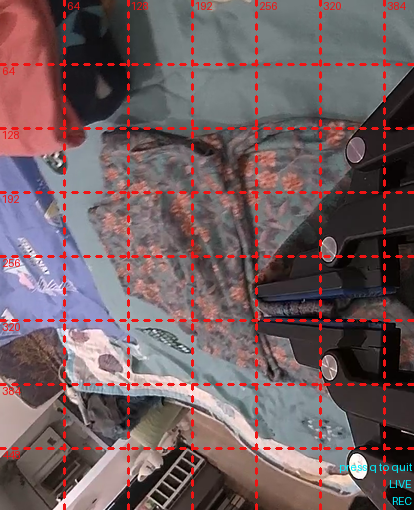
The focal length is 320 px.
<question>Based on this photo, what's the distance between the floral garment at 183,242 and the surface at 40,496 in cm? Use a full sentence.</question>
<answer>The floral garment at 183,242 and the surface at 40,496 sit about 370.5 cm from each other.</answer>
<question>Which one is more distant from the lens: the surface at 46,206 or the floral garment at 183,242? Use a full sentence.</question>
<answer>Comparing the floral garment at 183,242 and the surface at 46,206, the more distant object is the surface at 46,206.</answer>
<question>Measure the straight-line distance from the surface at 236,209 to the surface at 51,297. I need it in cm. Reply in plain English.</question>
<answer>Straight-line distance, the surface at 236,209 to the surface at 51,297: 95.6 cm.</answer>
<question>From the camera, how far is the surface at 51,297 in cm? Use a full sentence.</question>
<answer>The surface at 51,297 sits 104.1 cm from the camera.</answer>
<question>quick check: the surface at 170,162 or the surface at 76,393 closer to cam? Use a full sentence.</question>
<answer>Between the surface at 170,162 and the surface at 76,393, the lens is nearest to the surface at 170,162.</answer>
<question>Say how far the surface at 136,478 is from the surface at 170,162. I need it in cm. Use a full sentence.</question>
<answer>From the surface at 136,478 to the surface at 170,162 it is 360.7 cm.</answer>
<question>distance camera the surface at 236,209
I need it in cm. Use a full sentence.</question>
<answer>The range from the camera to the surface at 236,209 is 30.0 cm.</answer>
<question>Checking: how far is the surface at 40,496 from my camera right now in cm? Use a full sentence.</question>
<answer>The z-distance from the camera to the surface at 40,496 is 238.8 cm.</answer>
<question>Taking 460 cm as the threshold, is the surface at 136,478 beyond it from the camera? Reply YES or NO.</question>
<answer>NO.</answer>
